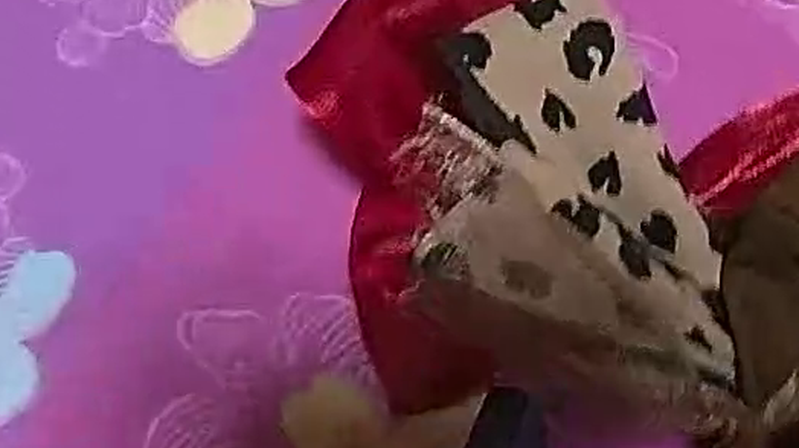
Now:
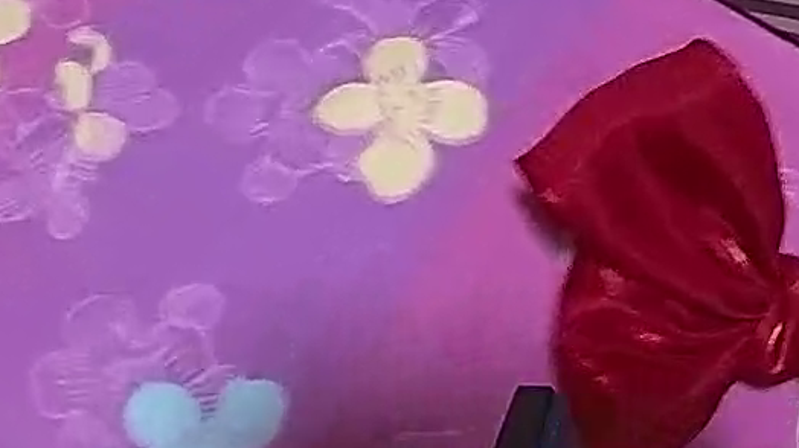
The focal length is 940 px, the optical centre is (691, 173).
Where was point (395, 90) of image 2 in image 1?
out of view
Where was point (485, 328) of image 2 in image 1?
[291, 197]
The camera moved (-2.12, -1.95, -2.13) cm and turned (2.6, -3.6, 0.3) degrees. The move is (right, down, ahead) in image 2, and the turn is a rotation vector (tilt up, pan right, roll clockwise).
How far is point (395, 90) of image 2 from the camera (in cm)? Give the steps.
Match in image 1: out of view, so can't triangulate
Depth by eye: about 20.8 cm
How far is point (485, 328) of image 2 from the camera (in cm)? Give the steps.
Match in image 1: (291, 197)
Lens distortion: too large to triangulate
Depth by eye: about 18.7 cm
